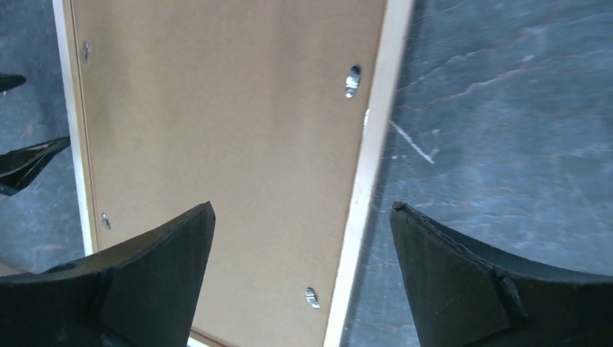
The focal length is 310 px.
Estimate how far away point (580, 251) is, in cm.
21.1
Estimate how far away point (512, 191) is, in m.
0.217
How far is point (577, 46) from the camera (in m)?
0.185
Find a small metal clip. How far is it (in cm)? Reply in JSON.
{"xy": [352, 82], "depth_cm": 23.8}
